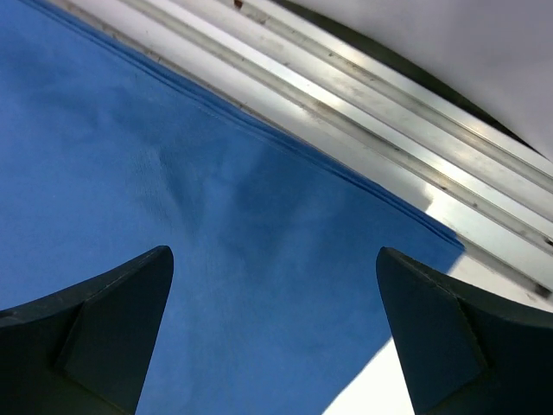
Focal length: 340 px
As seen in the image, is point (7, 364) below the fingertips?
yes
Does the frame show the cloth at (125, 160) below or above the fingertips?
above
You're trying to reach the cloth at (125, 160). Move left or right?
left
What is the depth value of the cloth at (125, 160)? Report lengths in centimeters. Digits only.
20.6
